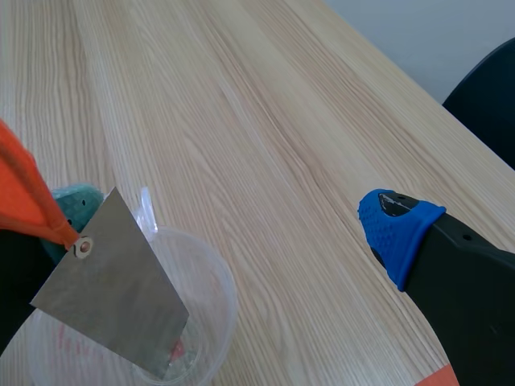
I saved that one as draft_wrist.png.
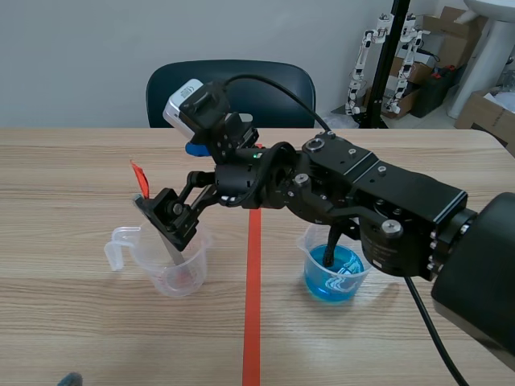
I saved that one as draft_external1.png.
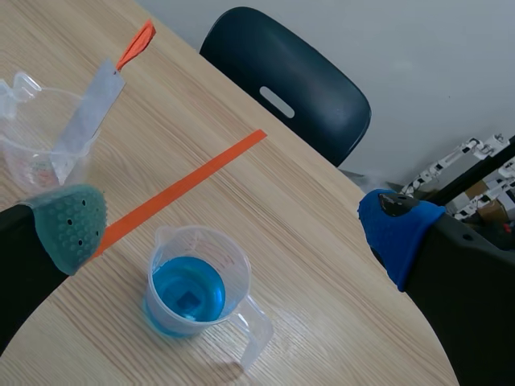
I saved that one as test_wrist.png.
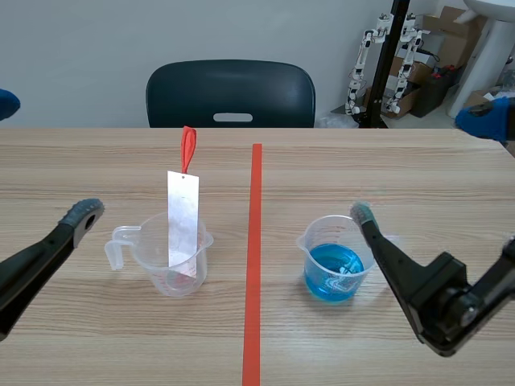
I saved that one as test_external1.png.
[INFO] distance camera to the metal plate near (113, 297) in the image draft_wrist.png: 4.4 in
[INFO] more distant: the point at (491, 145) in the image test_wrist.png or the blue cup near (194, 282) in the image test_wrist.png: the point at (491, 145) in the image test_wrist.png
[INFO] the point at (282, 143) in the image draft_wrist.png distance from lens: 13.9 in
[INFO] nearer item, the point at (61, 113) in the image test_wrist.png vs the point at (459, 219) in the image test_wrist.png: the point at (61, 113) in the image test_wrist.png
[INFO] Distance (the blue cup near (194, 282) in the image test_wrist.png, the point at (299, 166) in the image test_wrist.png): 12.1 in
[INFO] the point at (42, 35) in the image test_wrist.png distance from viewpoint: 19.3 in
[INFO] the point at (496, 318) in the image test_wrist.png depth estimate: 2.6 in
